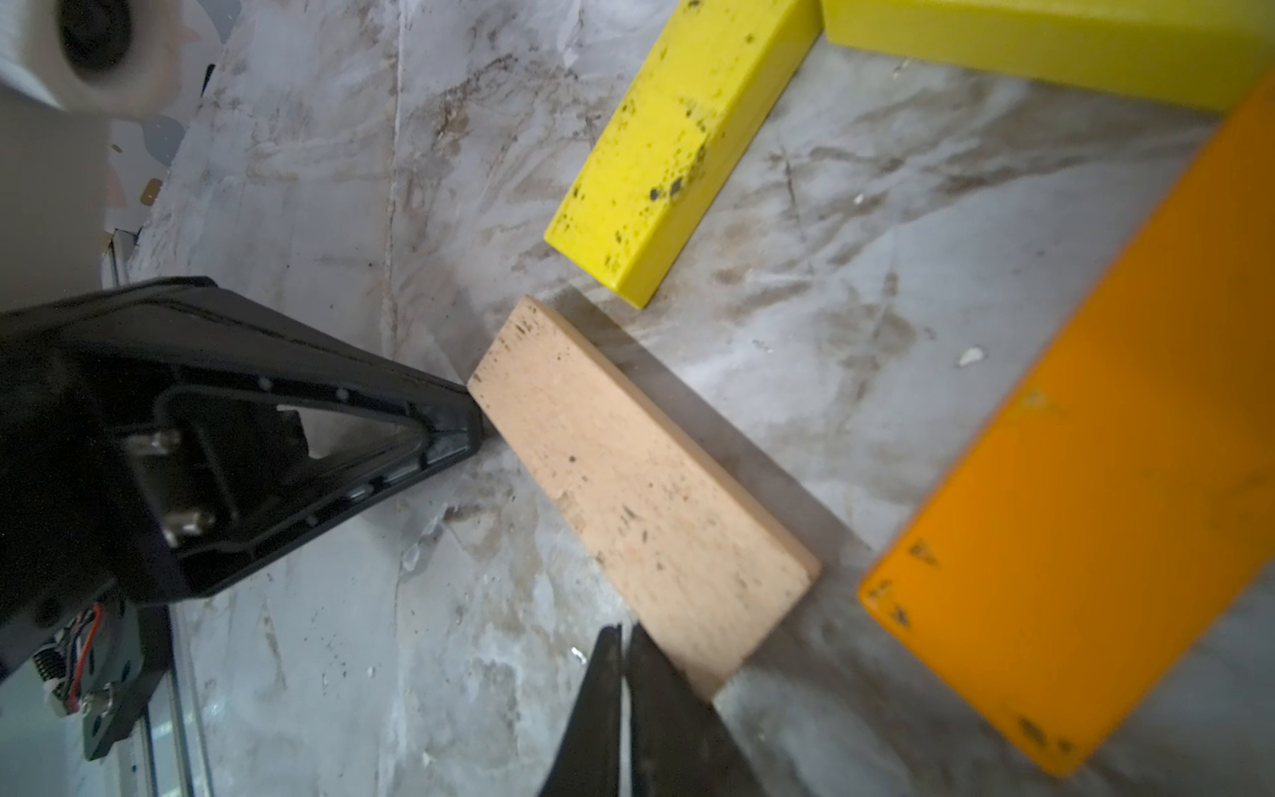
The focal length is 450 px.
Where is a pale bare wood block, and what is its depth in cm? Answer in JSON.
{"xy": [706, 566], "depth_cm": 8.0}
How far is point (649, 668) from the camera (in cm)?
7.9
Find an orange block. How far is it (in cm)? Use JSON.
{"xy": [1091, 538], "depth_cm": 5.7}
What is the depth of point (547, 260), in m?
0.132
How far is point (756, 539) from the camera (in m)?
0.076
